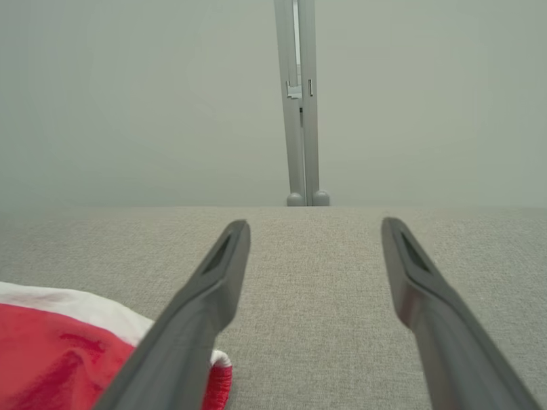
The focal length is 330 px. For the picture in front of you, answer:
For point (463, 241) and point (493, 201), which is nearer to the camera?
point (463, 241)

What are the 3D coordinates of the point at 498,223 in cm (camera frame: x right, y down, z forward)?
(26.4, 2.3, 36.9)

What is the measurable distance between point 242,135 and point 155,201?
0.27 meters

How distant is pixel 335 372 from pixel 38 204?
901 mm

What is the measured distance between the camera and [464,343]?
6.5 centimetres

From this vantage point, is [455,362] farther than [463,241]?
No

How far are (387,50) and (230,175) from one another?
1.376 feet

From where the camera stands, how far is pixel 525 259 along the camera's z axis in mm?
307

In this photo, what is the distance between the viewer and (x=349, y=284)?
0.959ft

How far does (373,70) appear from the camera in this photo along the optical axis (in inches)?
25.45

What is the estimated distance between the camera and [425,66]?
0.63 meters

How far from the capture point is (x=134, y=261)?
35.9 centimetres

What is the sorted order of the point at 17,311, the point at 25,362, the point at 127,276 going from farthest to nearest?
the point at 127,276, the point at 17,311, the point at 25,362

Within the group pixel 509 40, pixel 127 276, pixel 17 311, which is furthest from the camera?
pixel 509 40

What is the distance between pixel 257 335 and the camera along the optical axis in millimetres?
255

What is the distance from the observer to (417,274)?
83 mm

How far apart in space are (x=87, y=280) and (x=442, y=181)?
0.68 metres

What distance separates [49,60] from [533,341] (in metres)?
0.91

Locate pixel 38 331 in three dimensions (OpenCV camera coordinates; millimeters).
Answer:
(-165, 89, 245)

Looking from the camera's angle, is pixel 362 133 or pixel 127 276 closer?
pixel 127 276

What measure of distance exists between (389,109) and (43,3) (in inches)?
28.39

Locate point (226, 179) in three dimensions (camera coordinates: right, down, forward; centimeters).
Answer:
(-10.6, -5.8, 77.9)

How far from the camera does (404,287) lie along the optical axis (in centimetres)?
8.4
